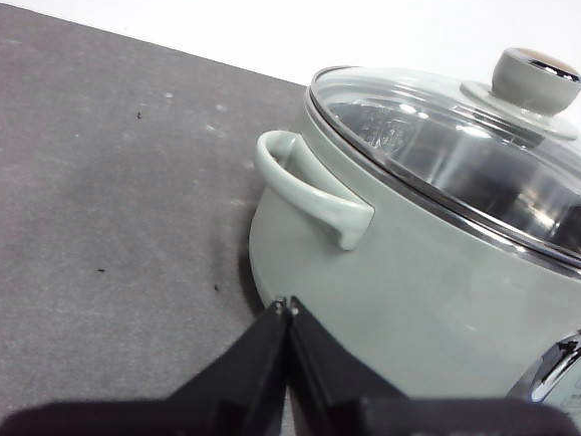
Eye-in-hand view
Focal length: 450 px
Input: How far is the steamer near (399, 290) from me, looking through this camera (cm)?
Output: 21.7 cm.
Input: Estimate the distance between the camera and the point at (78, 130). Give it in cm.
Output: 42.2 cm.
Input: From the camera, how far is the point at (371, 258) (cm)?
Output: 22.2 cm.
Input: Is the camera more than 6 cm away from the point at (220, 372)?
Output: Yep.
Input: How far is the point at (226, 369) from me, looking through this camera (cm)?
Output: 8.9 cm.
Input: What's the distance to the point at (481, 219) from the camera position (cm)?
Output: 19.3 cm.
Input: Distance of the point at (253, 24) from the lens (cm)?
Output: 72.4 cm.
